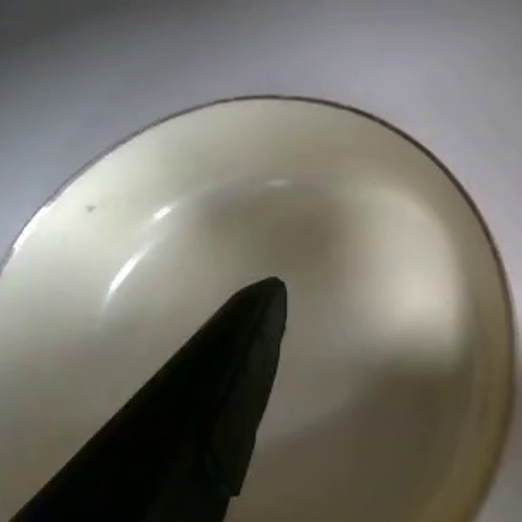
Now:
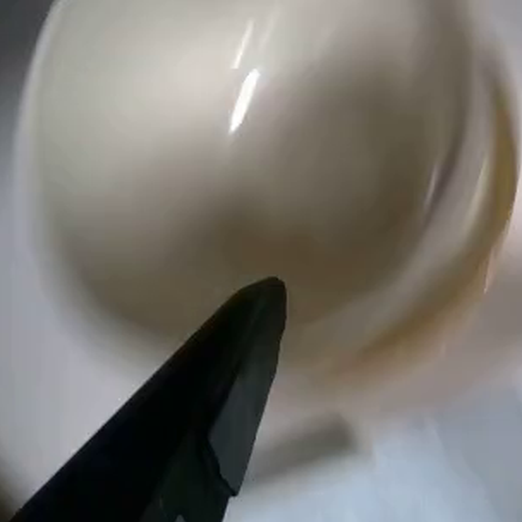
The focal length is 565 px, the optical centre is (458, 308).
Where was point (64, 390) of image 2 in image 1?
out of view
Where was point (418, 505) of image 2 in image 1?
out of view
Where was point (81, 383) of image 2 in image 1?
out of view
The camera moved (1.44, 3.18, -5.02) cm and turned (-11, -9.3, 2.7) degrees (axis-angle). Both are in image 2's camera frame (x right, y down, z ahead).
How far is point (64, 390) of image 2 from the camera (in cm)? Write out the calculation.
Match in image 1: out of view, so can't triangulate
Depth ≈ 26.0 cm
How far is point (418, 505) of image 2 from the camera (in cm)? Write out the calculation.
Match in image 1: out of view, so can't triangulate
Depth ≈ 63.0 cm
